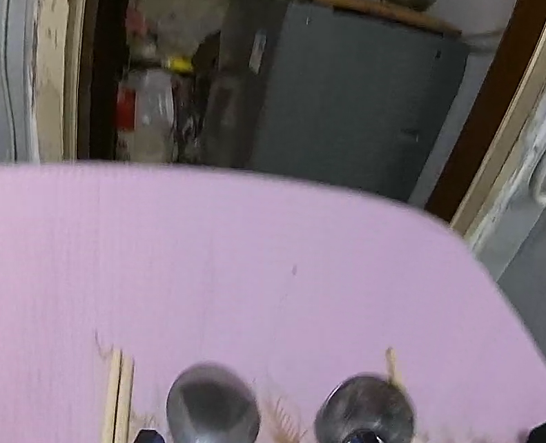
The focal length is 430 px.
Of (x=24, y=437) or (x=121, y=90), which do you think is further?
(x=121, y=90)

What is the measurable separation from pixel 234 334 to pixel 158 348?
37 millimetres

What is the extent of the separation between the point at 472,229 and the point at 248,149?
1.691ft

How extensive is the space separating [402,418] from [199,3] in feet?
5.786

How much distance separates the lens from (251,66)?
963mm

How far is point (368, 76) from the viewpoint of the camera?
916 millimetres

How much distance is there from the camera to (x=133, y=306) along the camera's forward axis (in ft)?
0.622

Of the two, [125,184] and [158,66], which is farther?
[158,66]

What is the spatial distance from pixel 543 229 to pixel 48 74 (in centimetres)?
83.8

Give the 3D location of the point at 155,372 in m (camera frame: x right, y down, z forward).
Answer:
(-0.050, 0.063, 0.167)

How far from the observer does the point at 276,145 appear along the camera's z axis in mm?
966

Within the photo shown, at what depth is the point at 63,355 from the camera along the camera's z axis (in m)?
0.159

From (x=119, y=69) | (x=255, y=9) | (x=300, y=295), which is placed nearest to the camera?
(x=300, y=295)

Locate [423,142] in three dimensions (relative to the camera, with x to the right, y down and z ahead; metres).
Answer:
(0.392, -0.226, 1.074)

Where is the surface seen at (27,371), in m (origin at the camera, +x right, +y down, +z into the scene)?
(-0.103, 0.057, 0.148)

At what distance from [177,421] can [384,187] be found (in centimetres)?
105.3

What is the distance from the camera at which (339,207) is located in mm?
287

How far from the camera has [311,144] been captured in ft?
3.243

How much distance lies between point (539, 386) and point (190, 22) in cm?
174.0

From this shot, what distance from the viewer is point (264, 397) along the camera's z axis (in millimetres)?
170

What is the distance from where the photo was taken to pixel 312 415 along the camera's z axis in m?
0.168

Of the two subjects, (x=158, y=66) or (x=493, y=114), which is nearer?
(x=493, y=114)

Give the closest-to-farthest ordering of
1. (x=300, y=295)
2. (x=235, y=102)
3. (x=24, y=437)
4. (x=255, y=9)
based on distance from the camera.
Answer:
1. (x=24, y=437)
2. (x=300, y=295)
3. (x=255, y=9)
4. (x=235, y=102)
